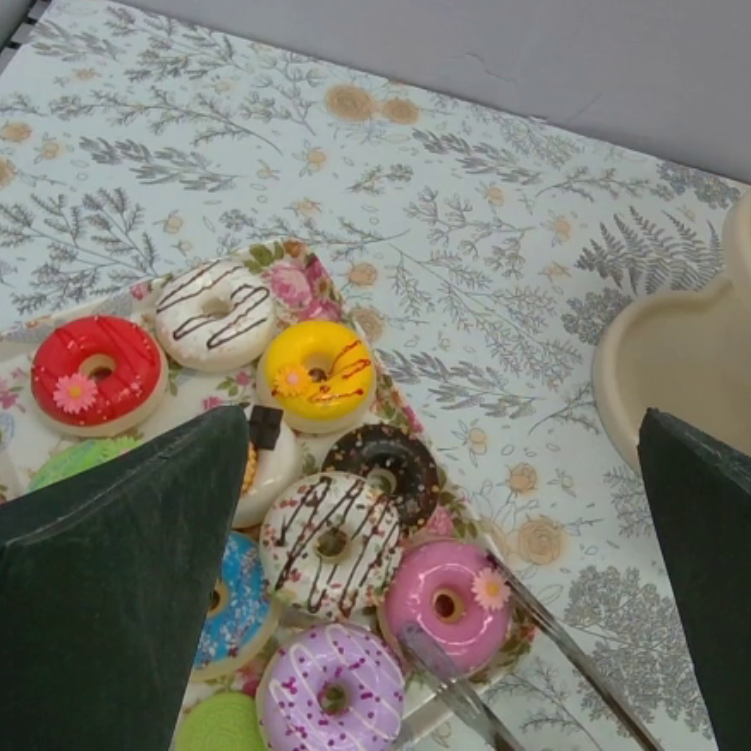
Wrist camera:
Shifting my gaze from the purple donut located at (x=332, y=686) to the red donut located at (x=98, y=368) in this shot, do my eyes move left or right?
left
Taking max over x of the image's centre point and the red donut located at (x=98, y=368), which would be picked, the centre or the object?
the centre
